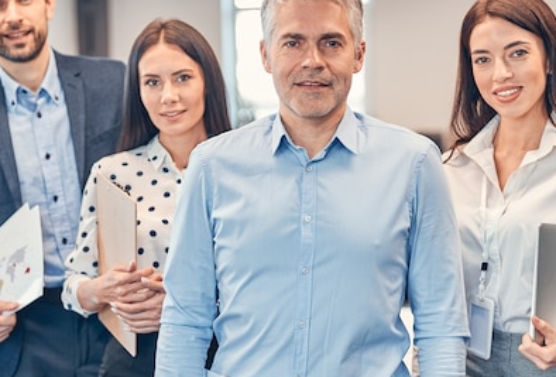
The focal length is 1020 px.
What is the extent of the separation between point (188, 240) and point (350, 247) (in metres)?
0.31

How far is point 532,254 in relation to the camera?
202 cm

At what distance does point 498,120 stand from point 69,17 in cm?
1004

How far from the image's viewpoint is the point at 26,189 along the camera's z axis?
8.68 ft

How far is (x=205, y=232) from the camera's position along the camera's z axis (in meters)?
1.92

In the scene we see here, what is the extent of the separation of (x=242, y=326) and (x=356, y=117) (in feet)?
1.48

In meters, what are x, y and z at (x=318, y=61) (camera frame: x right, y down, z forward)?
(0.07, -0.23, 1.82)

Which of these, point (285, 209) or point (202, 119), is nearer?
point (285, 209)

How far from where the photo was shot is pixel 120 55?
38.6ft

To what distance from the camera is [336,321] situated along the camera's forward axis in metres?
1.83

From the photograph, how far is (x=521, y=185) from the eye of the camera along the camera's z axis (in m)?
2.08

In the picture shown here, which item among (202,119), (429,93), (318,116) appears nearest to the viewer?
(318,116)

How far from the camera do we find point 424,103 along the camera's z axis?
1088 cm

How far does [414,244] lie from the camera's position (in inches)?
73.9

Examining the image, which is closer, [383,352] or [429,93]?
[383,352]

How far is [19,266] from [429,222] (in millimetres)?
1137

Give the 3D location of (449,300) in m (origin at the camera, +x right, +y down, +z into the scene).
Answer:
(0.31, 0.20, 1.86)

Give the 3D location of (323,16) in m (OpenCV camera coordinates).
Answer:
(0.08, -0.31, 1.84)

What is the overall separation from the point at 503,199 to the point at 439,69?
29.2 feet

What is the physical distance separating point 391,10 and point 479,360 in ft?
30.2

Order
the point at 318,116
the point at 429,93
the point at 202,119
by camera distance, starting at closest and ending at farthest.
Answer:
the point at 318,116
the point at 202,119
the point at 429,93

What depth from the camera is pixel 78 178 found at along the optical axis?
2.66 m
